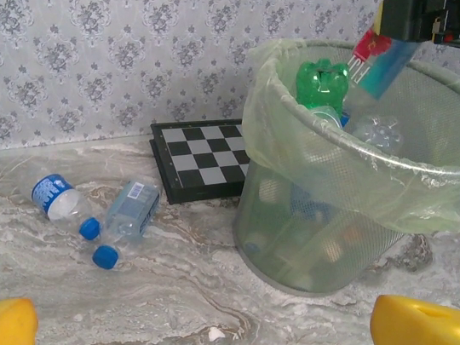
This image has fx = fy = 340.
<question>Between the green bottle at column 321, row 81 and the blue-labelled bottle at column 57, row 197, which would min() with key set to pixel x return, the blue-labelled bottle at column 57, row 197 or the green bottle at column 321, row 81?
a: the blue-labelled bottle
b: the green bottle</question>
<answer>a</answer>
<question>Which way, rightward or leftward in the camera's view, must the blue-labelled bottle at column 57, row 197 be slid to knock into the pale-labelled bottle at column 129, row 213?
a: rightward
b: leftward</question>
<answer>a</answer>
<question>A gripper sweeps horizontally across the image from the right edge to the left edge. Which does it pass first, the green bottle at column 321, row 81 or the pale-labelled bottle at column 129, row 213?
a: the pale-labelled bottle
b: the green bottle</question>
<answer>b</answer>
